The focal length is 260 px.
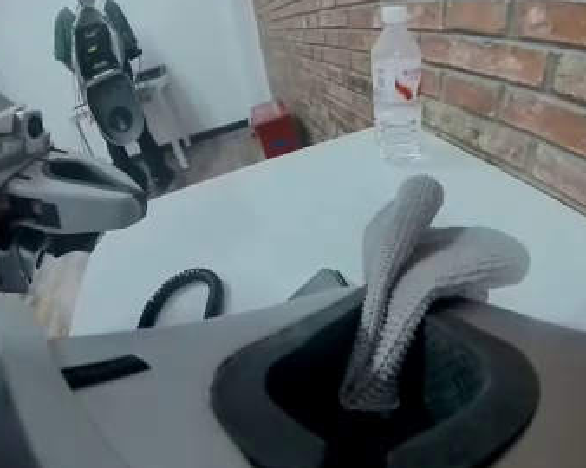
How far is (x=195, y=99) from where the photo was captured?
243.4 centimetres

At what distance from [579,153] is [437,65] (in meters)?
0.27

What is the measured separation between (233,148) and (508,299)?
8.251 ft

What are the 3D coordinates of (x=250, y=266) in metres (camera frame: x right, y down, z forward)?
(-0.047, 0.035, 0.308)

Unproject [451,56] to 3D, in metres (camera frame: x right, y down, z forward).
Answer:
(0.227, -0.262, 0.279)

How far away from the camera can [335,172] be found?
15.60 inches

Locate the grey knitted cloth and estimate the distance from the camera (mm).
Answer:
(423, 253), 96 mm

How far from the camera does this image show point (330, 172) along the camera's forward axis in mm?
400

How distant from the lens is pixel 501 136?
0.862 ft

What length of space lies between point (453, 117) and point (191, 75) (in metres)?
2.65

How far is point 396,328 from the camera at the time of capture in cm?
8.0

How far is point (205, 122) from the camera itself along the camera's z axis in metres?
2.60

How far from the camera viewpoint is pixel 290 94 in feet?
4.90

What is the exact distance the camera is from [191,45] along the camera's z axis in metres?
2.09

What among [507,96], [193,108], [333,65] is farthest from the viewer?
[193,108]

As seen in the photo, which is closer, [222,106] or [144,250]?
[144,250]

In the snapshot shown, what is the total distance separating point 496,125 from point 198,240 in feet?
1.44

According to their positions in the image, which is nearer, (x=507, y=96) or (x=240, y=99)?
(x=507, y=96)
